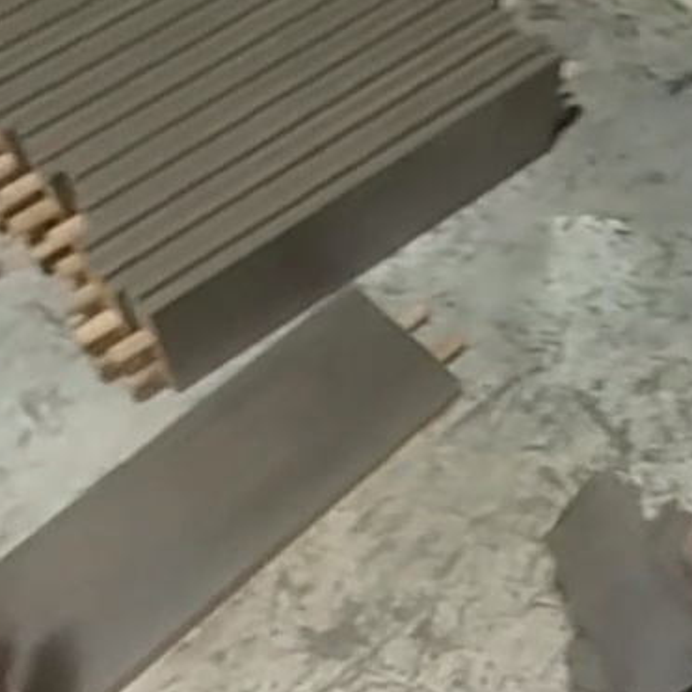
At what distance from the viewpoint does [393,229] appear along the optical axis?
20.37 inches

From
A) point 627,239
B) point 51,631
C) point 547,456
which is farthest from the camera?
point 627,239

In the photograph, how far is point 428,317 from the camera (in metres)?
0.505

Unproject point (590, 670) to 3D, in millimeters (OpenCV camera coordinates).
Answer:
(78, 104, 375)

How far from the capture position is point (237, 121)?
0.486m

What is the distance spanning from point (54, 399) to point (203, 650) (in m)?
0.125

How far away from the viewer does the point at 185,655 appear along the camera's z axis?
1.457 feet

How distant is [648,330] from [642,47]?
15.9 cm

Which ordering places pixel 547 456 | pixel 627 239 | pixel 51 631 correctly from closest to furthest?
pixel 51 631 < pixel 547 456 < pixel 627 239

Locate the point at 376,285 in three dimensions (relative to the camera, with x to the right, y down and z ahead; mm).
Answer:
(13, -26, 515)

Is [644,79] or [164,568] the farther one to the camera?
[644,79]

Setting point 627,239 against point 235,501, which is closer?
point 235,501

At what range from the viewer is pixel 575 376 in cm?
49.3

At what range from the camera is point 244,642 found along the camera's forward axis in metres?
0.445

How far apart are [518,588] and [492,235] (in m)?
0.162

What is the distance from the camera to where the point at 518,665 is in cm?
43.6

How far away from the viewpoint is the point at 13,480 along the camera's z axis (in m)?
0.481

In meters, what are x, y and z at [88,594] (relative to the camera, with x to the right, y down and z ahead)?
(-0.094, 0.091, 0.437)

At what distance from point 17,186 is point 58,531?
14.5 centimetres

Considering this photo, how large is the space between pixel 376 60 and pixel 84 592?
242 mm

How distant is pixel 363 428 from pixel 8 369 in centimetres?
15.5

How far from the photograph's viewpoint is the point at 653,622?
358 mm

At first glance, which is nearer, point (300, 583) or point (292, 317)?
point (300, 583)
